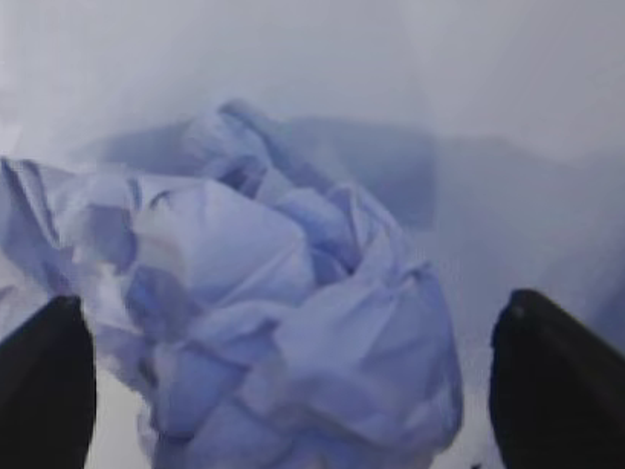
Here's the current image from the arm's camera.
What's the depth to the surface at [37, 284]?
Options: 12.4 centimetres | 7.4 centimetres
12.4 centimetres
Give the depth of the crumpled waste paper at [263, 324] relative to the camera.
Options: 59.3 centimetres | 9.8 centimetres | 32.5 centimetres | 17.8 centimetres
9.8 centimetres
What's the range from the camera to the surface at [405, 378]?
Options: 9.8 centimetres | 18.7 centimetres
9.8 centimetres
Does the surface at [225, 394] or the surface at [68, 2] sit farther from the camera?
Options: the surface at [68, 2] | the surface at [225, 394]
the surface at [68, 2]
